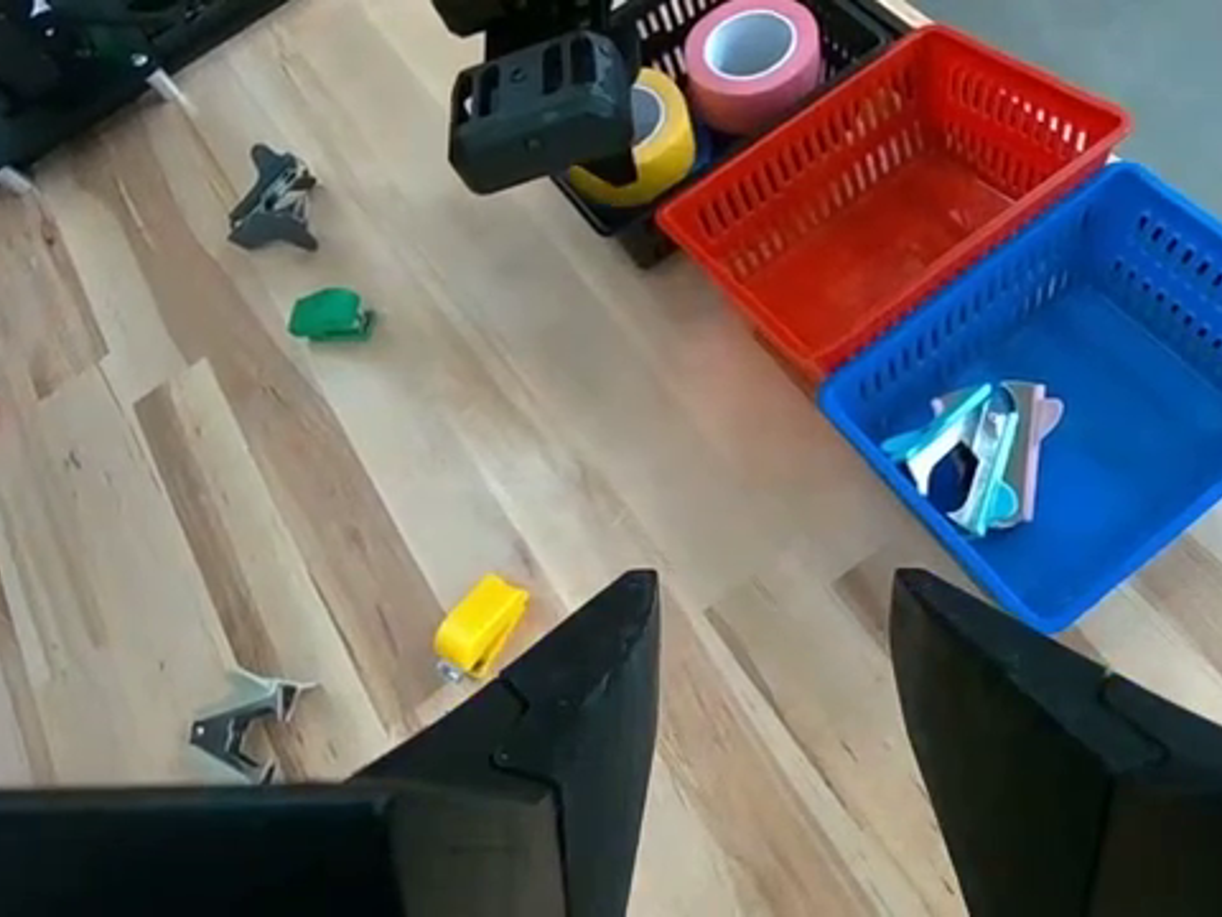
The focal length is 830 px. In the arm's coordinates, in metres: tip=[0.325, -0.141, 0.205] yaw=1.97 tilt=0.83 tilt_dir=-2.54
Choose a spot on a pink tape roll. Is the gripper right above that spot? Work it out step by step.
Pink tape roll: at (757, 39)
Spot straight below the gripper: (863, 764)
Gap right in the picture ≈ -0.023 m
Gap up in the picture ≈ 0.314 m
Picture right, in the arm's axes = (cos(yaw), sin(yaw)) = (cos(1.97), sin(1.97)) = (-0.389, 0.921)
Picture up, in the arm's axes = (-sin(yaw), cos(yaw)) = (-0.921, -0.389)
Move = gap right × picture right + gap up × picture up = -0.023 × (-0.389, 0.921) + 0.314 × (-0.921, -0.389) = (-0.280, -0.143) m
New position = tip + move = (0.325, -0.141) + (-0.280, -0.143) = (0.045, -0.284) m
Length of the move = √((-0.280)² + (-0.143)²) = 0.314 m
Lined up (within 0.02 m)? 0.314 ≥ 0.02, so no
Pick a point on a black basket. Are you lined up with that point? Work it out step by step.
Black basket: at (632, 227)
Spot straight below the gripper: (863, 764)
Gap right in the picture ≈ -0.082 m
Gap up in the picture ≈ 0.218 m
Picture right, in the arm's axes = (cos(yaw), sin(yaw)) = (cos(1.97), sin(1.97)) = (-0.389, 0.921)
Picture up, in the arm's axes = (-sin(yaw), cos(yaw)) = (-0.921, -0.389)
Move = gap right × picture right + gap up × picture up = -0.082 × (-0.389, 0.921) + 0.218 × (-0.921, -0.389) = (-0.169, -0.160) m
New position = tip + move = (0.325, -0.141) + (-0.169, -0.160) = (0.156, -0.301) m
Length of the move = √((-0.169)² + (-0.160)²) = 0.233 m
Lined up (within 0.02 m)? 0.233 ≥ 0.02, so no
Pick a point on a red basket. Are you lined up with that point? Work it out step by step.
Red basket: at (871, 199)
Spot straight below the gripper: (863, 764)
Gap right in the picture ≈ 0.022 m
Gap up in the picture ≈ 0.249 m
Picture right, in the arm's axes = (cos(yaw), sin(yaw)) = (cos(1.97), sin(1.97)) = (-0.389, 0.921)
Picture up, in the arm's axes = (-sin(yaw), cos(yaw)) = (-0.921, -0.389)
Move = gap right × picture right + gap up × picture up = 0.022 × (-0.389, 0.921) + 0.249 × (-0.921, -0.389) = (-0.238, -0.077) m
New position = tip + move = (0.325, -0.141) + (-0.238, -0.077) = (0.087, -0.218) m
Length of the move = √((-0.238)² + (-0.077)²) = 0.250 m
Lined up (within 0.02 m)? 0.250 ≥ 0.02, so no
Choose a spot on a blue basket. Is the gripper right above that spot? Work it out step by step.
Blue basket: at (1126, 306)
Spot straight below the gripper: (863, 764)
Gap right in the picture ≈ 0.121 m
Gap up in the picture ≈ 0.176 m
Picture right, in the arm's axes = (cos(yaw), sin(yaw)) = (cos(1.97), sin(1.97)) = (-0.389, 0.921)
Picture up, in the arm's axes = (-sin(yaw), cos(yaw)) = (-0.921, -0.389)
Move = gap right × picture right + gap up × picture up = 0.121 × (-0.389, 0.921) + 0.176 × (-0.921, -0.389) = (-0.209, 0.043) m
New position = tip + move = (0.325, -0.141) + (-0.209, 0.043) = (0.116, -0.098) m
Length of the move = √((-0.209)² + 0.043²) = 0.213 m
Lined up (within 0.02 m)? 0.213 ≥ 0.02, so no
